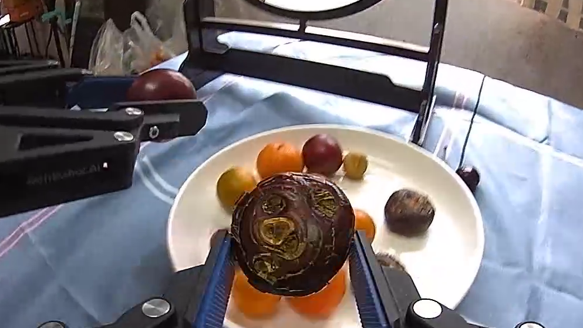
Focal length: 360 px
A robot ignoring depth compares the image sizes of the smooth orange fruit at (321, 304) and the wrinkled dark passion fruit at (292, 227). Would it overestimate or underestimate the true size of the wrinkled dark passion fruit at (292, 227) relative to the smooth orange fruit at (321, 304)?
overestimate
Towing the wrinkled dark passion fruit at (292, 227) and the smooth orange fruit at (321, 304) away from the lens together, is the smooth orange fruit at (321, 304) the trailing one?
no
